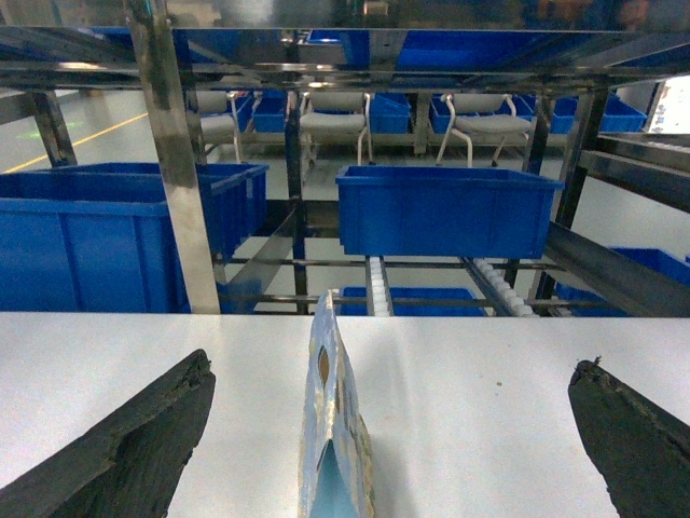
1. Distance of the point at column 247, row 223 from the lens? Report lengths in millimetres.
1036 millimetres.
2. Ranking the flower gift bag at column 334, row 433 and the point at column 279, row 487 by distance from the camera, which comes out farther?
The point at column 279, row 487.
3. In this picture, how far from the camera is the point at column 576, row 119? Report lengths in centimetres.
108.4 centimetres.
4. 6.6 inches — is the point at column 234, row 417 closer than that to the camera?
No.
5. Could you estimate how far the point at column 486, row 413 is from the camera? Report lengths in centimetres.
40.2 centimetres.
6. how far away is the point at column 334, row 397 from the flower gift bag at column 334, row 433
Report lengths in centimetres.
1.7 centimetres.
